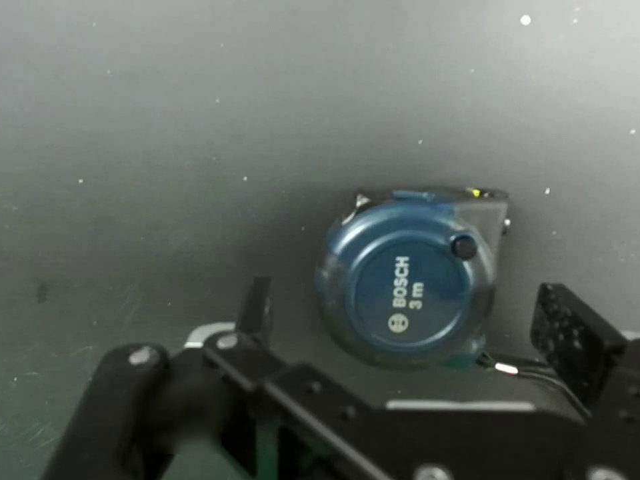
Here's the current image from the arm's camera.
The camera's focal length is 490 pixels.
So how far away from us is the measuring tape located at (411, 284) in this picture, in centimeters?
15.9
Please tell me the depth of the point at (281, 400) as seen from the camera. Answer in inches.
3.5
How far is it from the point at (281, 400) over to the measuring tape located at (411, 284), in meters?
0.081
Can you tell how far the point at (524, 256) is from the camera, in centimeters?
18.9
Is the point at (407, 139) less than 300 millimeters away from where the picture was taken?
yes
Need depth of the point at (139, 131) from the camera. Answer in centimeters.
18.5
